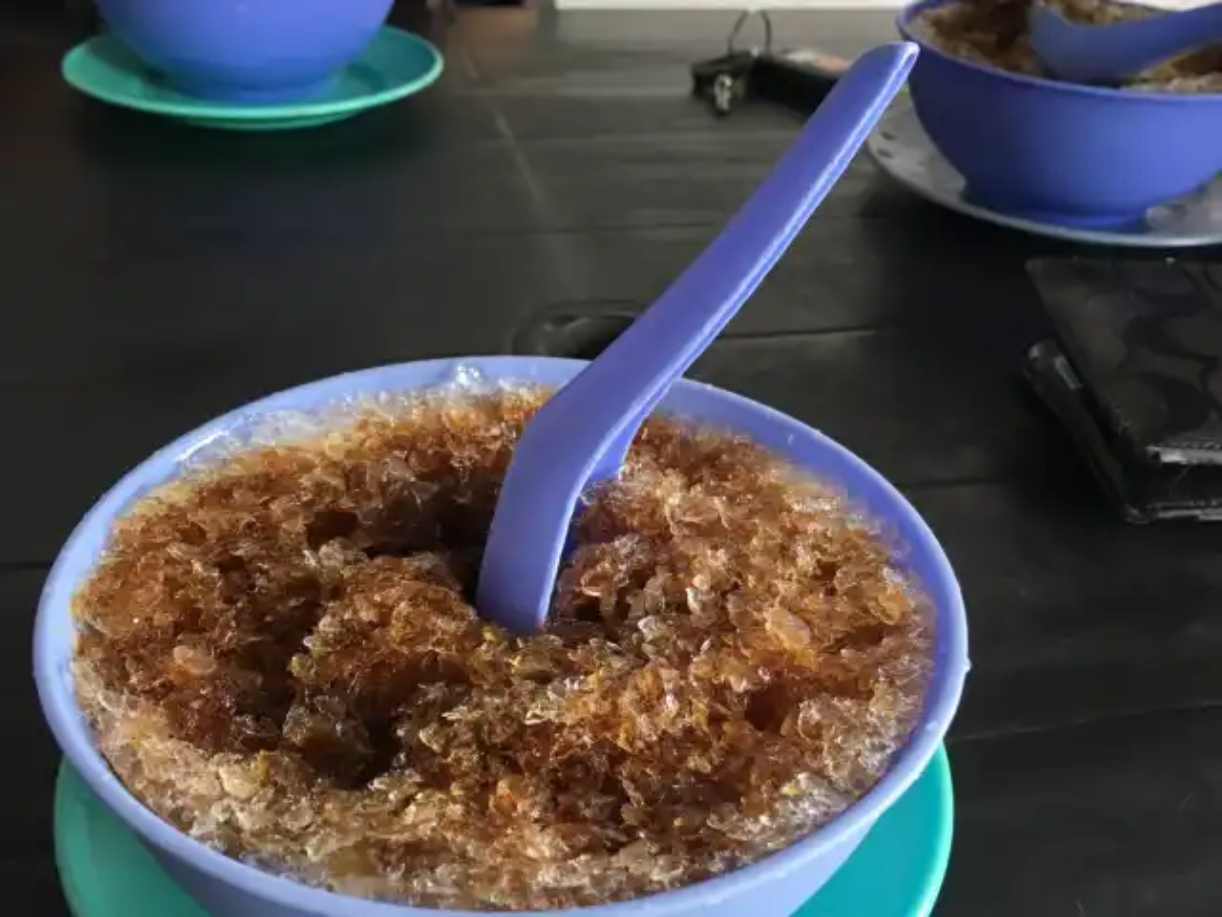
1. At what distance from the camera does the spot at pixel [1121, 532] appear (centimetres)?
49.7 centimetres
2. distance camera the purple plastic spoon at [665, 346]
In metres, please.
0.368 metres
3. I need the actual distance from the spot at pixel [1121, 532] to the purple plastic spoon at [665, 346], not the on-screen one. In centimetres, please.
17.3 centimetres
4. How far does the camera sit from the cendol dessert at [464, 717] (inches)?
14.2 inches
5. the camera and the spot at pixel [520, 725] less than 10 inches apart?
no
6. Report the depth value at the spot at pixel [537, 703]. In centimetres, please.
35.9 centimetres
